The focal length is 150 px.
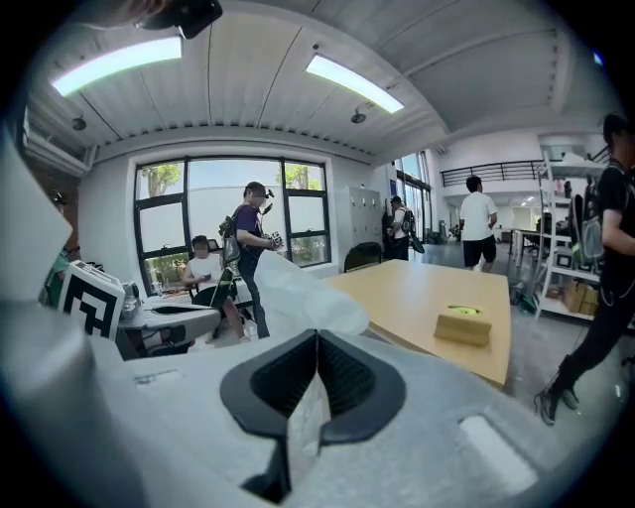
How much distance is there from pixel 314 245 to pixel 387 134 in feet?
8.248

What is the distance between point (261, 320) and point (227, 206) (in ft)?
5.910

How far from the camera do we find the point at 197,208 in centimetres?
181.9

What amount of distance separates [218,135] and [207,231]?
1.386m

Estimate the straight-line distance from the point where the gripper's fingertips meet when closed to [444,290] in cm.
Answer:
85.0

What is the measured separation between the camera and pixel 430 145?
1920 mm

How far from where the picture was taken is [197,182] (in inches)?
68.73

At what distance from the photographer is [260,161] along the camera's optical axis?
2.194m

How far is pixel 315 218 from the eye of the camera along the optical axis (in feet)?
9.414

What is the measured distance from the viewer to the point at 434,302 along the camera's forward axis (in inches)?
21.60

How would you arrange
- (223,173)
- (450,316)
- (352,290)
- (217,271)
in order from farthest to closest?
(223,173) > (217,271) > (352,290) > (450,316)

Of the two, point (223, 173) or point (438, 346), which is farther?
point (223, 173)

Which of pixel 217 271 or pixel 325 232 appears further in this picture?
pixel 325 232

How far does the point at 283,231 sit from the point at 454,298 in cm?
247.3

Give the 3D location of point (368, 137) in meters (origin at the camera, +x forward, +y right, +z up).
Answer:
(2.244, 0.908, 2.154)

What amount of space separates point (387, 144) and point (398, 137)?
0.300 m

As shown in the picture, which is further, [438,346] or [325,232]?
[325,232]

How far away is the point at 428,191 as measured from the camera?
4.276 m

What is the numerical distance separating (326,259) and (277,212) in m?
1.400

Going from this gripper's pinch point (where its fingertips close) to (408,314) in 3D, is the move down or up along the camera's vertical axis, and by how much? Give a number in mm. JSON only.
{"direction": "down", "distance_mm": 172}

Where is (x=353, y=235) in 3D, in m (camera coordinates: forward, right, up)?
(2.508, 0.598, 0.341)

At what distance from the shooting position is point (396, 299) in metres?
0.640

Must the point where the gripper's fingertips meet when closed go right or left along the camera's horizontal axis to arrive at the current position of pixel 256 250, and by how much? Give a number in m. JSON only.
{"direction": "left", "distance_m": 0.496}

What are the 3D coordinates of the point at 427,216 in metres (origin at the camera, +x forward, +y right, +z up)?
(4.386, 3.695, 1.325)

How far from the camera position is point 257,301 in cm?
126.8

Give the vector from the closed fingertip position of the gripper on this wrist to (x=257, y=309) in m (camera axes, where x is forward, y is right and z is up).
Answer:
(1.163, -0.550, -0.434)

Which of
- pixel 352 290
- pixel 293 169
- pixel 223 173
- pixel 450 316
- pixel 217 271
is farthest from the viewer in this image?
pixel 293 169
